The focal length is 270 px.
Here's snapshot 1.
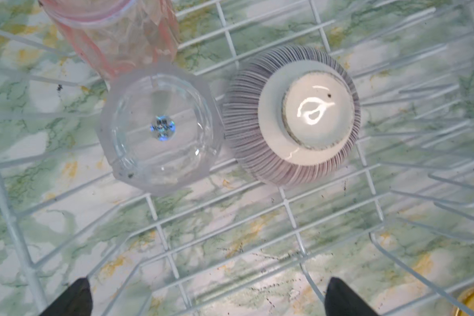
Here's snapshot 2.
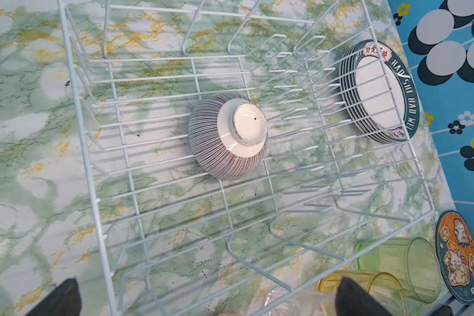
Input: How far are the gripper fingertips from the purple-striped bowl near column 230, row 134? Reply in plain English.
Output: The purple-striped bowl near column 230, row 134 is located 9in from the end effector's fingertips.
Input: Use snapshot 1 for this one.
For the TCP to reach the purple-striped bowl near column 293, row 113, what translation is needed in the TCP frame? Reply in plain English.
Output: My fingers reach the purple-striped bowl near column 293, row 113 once I move 2in right, 1in up and 4in forward.
